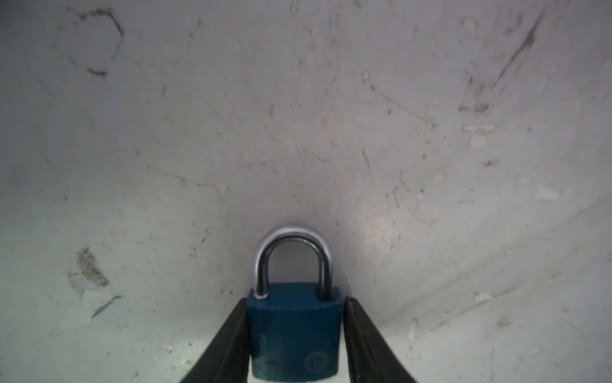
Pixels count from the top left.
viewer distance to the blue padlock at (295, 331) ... 81 mm
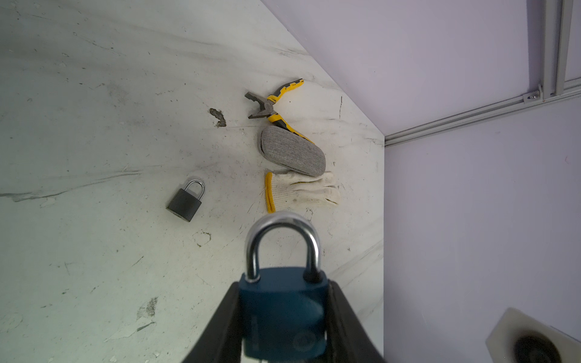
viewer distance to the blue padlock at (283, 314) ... 81 mm
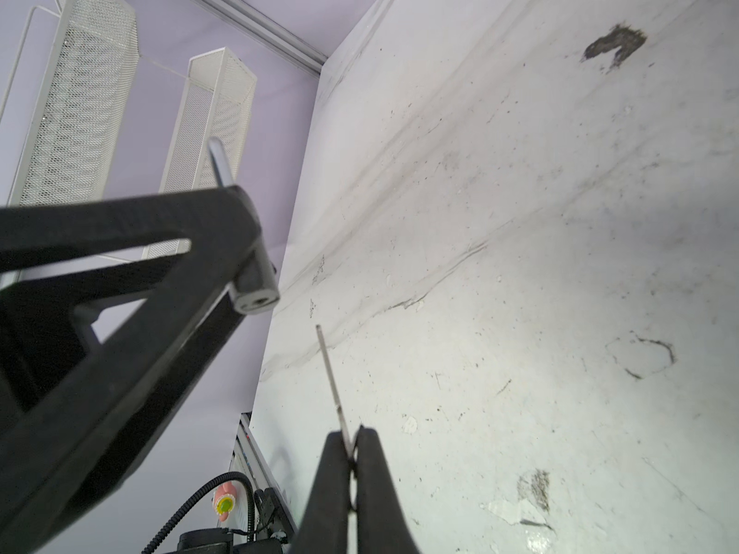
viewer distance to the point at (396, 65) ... 397 mm
